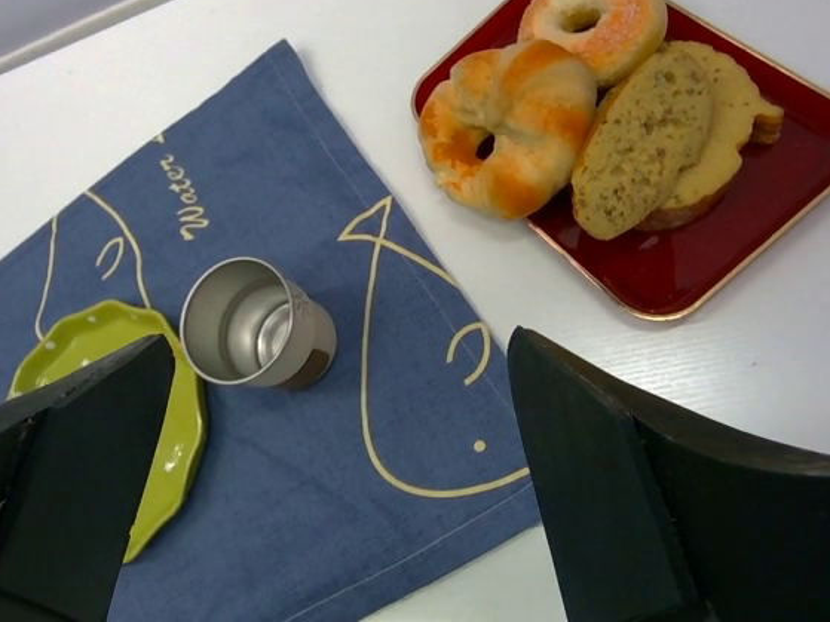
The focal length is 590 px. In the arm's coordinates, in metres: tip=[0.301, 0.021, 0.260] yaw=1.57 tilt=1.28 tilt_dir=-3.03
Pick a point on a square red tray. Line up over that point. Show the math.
Square red tray: pixel (661, 273)
Where the gripper would land: (494, 438)
Offset right in the image ≈ 0.108 m
Offset up in the image ≈ 0.089 m
Image right, in the arm's axes = (cos(yaw), sin(yaw)) = (cos(1.57), sin(1.57)) = (0.001, 1.000)
Image up, in the arm's axes = (-sin(yaw), cos(yaw)) = (-1.000, 0.001)
Move = offset right × image right + offset up × image up = 0.108 × (0.001, 1.000) + 0.089 × (-1.000, 0.001) = (-0.089, 0.108) m
Target = tip + move = (0.301, 0.021) + (-0.089, 0.108) = (0.212, 0.129) m
Distance to move = √((-0.089)² + 0.108²) = 0.140 m
Lined up before moving (within 0.02 m)? 0.140 ≥ 0.02, so no
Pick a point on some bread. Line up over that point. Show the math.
Bread: pixel (648, 135)
Where the gripper would land: (494, 438)
Offset right in the image ≈ 0.110 m
Offset up in the image ≈ 0.152 m
Image right, in the arm's axes = (cos(yaw), sin(yaw)) = (cos(1.57), sin(1.57)) = (0.001, 1.000)
Image up, in the arm's axes = (-sin(yaw), cos(yaw)) = (-1.000, 0.001)
Move = offset right × image right + offset up × image up = 0.110 × (0.001, 1.000) + 0.152 × (-1.000, 0.001) = (-0.152, 0.110) m
Target = tip + move = (0.301, 0.021) + (-0.152, 0.110) = (0.149, 0.131) m
Distance to move = √((-0.152)² + 0.110²) = 0.188 m
Lined up before moving (within 0.02 m)? 0.188 ≥ 0.02, so no
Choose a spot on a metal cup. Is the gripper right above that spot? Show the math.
Metal cup: pixel (253, 328)
Where the gripper would land: (494, 438)
Offset right in the image ≈ -0.150 m
Offset up in the image ≈ 0.077 m
Image right, in the arm's axes = (cos(yaw), sin(yaw)) = (cos(1.57), sin(1.57)) = (0.001, 1.000)
Image up, in the arm's axes = (-sin(yaw), cos(yaw)) = (-1.000, 0.001)
Move = offset right × image right + offset up × image up = -0.150 × (0.001, 1.000) + 0.077 × (-1.000, 0.001) = (-0.077, -0.150) m
Target = tip + move = (0.301, 0.021) + (-0.077, -0.150) = (0.224, -0.129) m
Distance to move = √((-0.077)² + (-0.150)²) = 0.169 m
Lined up (within 0.02 m)? 0.169 ≥ 0.02, so no
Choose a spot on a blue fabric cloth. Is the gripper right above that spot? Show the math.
Blue fabric cloth: pixel (348, 492)
Where the gripper would land: (494, 438)
Offset right in the image ≈ -0.094 m
Offset up in the image ≈ -0.028 m
Image right, in the arm's axes = (cos(yaw), sin(yaw)) = (cos(1.57), sin(1.57)) = (0.001, 1.000)
Image up, in the arm's axes = (-sin(yaw), cos(yaw)) = (-1.000, 0.001)
Move = offset right × image right + offset up × image up = -0.094 × (0.001, 1.000) + (-0.028) × (-1.000, 0.001) = (0.028, -0.094) m
Target = tip + move = (0.301, 0.021) + (0.028, -0.094) = (0.329, -0.073) m
Distance to move = √(0.028² + (-0.094)²) = 0.098 m
Lined up (within 0.02 m)? 0.098 ≥ 0.02, so no
